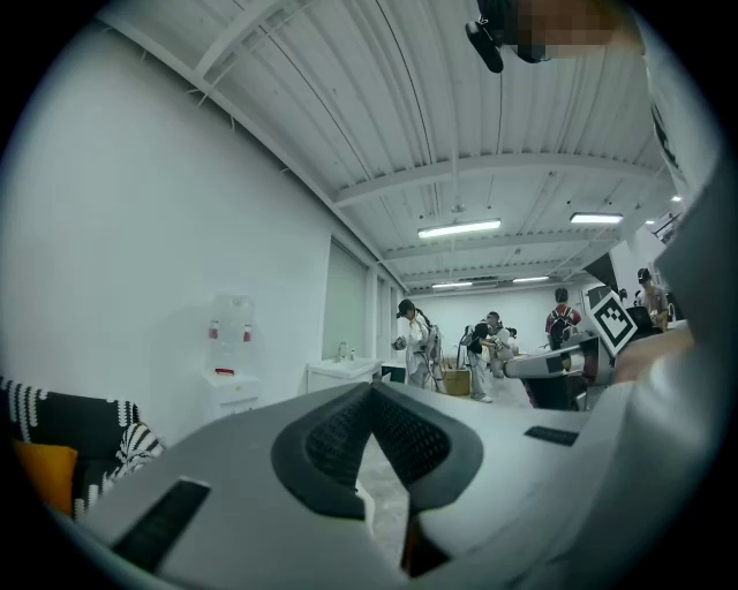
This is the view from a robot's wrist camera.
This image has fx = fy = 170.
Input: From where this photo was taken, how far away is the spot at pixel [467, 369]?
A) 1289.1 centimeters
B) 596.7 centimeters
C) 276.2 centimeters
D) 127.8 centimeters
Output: C
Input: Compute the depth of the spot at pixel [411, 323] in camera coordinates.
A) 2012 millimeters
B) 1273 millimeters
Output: A
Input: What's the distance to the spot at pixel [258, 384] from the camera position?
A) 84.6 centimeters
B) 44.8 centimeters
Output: A
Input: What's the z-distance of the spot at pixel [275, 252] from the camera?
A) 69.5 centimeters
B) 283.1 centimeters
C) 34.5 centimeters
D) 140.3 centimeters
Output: D
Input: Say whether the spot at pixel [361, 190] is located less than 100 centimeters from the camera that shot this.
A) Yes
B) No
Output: B
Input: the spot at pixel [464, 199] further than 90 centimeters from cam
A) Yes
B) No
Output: A
